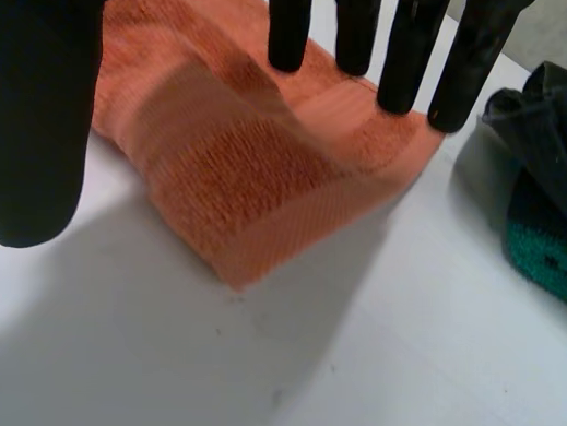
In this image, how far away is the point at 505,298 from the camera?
21.2cm

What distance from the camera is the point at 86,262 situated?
0.130 metres

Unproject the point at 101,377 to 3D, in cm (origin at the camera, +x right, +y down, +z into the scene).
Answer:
(-4.8, 4.3, 11.3)

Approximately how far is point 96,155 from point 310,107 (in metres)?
0.124

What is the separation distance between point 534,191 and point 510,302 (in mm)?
56

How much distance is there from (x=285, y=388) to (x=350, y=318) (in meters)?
0.040

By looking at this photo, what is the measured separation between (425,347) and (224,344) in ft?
0.272

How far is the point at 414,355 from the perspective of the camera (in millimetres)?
164

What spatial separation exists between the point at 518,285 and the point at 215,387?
0.173m

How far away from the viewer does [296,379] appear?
136mm

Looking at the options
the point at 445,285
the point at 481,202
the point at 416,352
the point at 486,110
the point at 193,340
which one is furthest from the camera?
the point at 486,110

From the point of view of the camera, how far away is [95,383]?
111mm

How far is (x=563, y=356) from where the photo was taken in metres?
0.204

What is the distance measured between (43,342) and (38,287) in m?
0.016

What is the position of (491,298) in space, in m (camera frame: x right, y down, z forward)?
(0.099, 0.041, 0.207)

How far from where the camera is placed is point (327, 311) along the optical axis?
0.159 metres

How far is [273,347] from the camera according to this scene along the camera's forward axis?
5.50 inches

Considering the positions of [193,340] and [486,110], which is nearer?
[193,340]

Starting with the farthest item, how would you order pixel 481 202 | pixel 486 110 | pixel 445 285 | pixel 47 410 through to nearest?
1. pixel 486 110
2. pixel 481 202
3. pixel 445 285
4. pixel 47 410

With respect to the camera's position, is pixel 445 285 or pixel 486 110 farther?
pixel 486 110

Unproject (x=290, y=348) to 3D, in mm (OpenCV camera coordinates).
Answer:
(2, 45, 142)

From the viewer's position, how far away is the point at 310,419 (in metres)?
0.131

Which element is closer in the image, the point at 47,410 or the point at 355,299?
the point at 47,410
